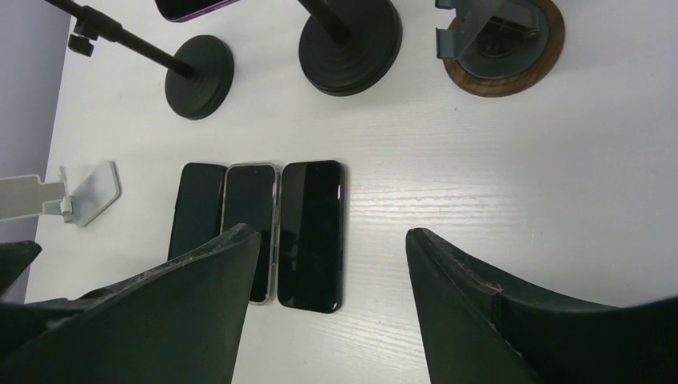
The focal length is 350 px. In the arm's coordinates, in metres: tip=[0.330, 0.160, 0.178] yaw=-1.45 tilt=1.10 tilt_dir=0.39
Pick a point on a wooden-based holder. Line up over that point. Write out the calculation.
Wooden-based holder: at (500, 40)
Going straight down, the gripper lands at: (423, 240)
Error right in the image ≈ 0.072 m
Error up in the image ≈ 0.162 m
Image right, in the arm's axes = (cos(yaw), sin(yaw)) = (cos(-1.45), sin(-1.45)) = (0.121, -0.993)
Image up, in the arm's axes = (-sin(yaw), cos(yaw)) = (0.993, 0.121)
Move = error right × image right + error up × image up = 0.072 × (0.121, -0.993) + 0.162 × (0.993, 0.121) = (0.170, -0.052) m
New position = tip + move = (0.330, 0.160) + (0.170, -0.052) = (0.500, 0.108) m
Distance to move = √(0.170² + (-0.052)²) = 0.178 m
Lined up already (within 0.02 m)? 0.178 ≥ 0.02, so no
